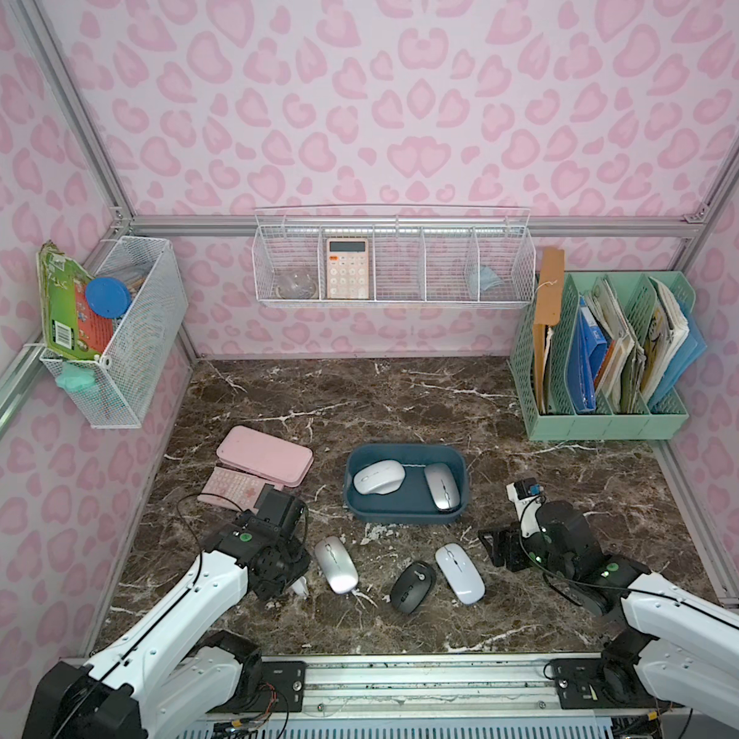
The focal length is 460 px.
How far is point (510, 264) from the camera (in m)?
1.024
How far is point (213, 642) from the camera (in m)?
0.658
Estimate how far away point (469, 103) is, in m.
0.822
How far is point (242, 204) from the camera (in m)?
0.950
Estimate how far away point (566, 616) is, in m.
0.820
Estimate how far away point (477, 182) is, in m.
0.928
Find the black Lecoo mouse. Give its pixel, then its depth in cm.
(410, 589), 82.5 cm
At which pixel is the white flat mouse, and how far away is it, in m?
(457, 566), 0.856 m
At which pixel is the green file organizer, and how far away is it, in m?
(601, 356), 0.967 m
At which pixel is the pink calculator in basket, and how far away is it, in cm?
(348, 269), 96.1 cm
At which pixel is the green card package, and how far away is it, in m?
(72, 330), 0.711 m
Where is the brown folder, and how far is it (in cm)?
(549, 312), 83.5 cm
